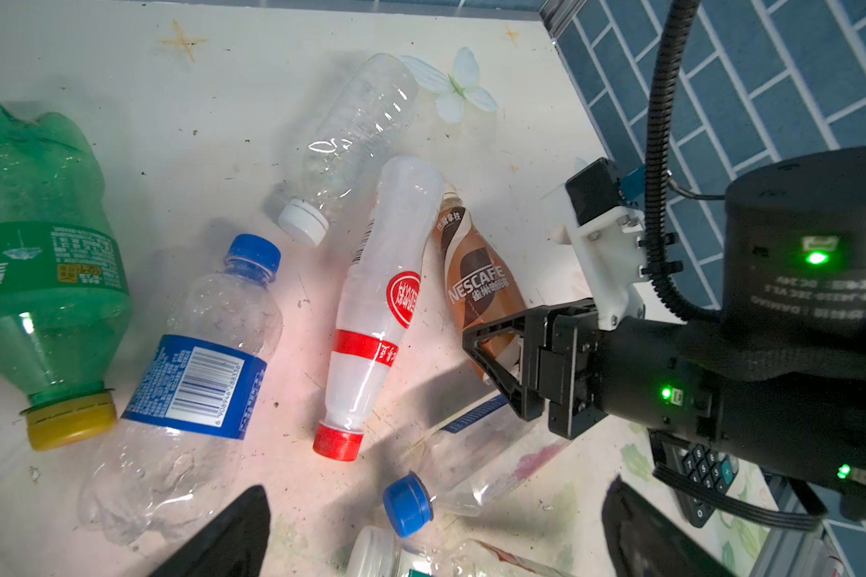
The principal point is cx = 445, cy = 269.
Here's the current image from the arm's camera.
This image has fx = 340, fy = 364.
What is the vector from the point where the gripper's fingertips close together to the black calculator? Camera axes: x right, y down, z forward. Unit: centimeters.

31.1, 12.4, 28.9

